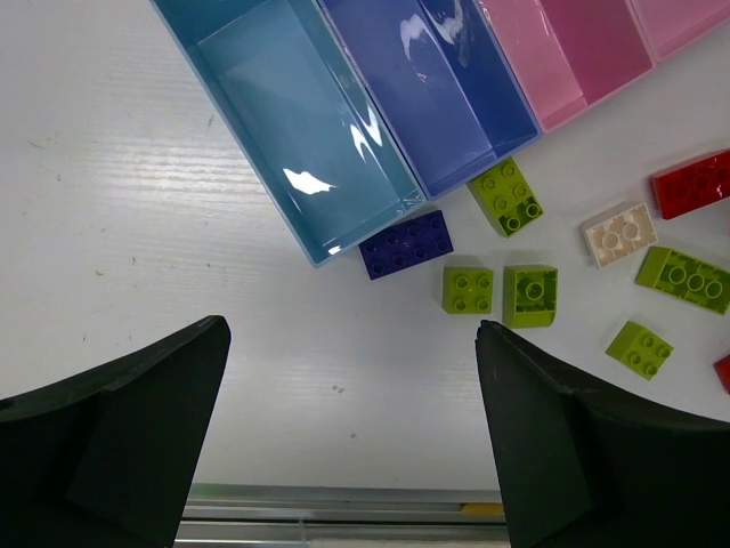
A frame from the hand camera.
<question>Does a rightward nudge carry the pink tray seen at (570,46) toward the centre or away from the centre of the image?</question>
<answer>away from the centre</answer>
<question>Pulling a string tight with the cream brick seen at (619,233) as the anchor and the purple brick seen at (407,243) as the far end, which way does it stretch in the image, right or left?</question>
<answer>left</answer>
